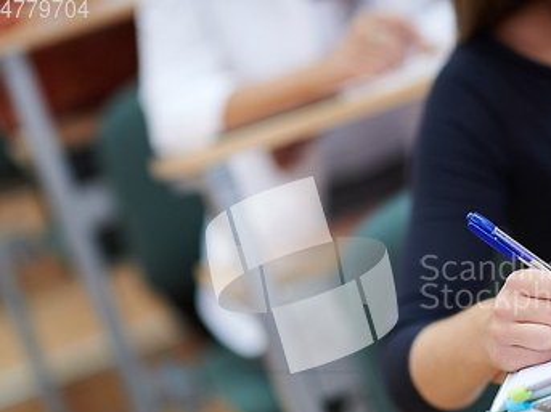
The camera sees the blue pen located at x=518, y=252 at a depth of 3.7ft.
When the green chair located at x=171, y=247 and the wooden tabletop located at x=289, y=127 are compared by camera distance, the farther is the green chair.
